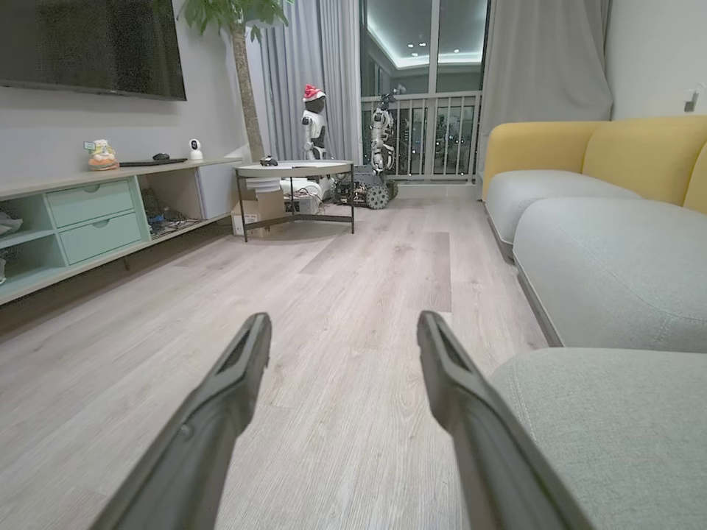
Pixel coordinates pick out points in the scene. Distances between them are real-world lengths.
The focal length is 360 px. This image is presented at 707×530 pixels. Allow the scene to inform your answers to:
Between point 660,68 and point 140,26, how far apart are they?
304.2cm

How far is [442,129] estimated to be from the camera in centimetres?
383.3

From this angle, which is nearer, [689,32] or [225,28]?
[689,32]

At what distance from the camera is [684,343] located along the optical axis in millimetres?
602

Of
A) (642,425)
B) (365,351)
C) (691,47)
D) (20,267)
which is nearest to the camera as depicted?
(642,425)

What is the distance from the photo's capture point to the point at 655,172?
1.627 m

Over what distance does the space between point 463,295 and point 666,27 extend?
220.8 cm

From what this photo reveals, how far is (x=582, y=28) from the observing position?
298.8 centimetres

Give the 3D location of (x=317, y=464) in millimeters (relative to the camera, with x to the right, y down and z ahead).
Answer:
(-72, 405, 743)

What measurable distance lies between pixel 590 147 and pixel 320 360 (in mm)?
2364

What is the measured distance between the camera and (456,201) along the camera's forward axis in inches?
139.13

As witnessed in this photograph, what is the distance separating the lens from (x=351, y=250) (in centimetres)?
213.4

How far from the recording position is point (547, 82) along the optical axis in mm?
3156

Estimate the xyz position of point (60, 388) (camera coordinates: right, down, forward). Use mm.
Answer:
(-818, 346, 996)

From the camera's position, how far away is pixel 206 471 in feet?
0.262

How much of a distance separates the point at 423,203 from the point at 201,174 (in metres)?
2.020

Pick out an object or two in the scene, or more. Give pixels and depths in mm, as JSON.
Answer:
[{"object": "seat", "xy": [666, 419], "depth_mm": 347}, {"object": "round table", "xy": [294, 171], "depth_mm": 2290}]

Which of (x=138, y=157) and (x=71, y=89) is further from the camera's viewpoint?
(x=138, y=157)
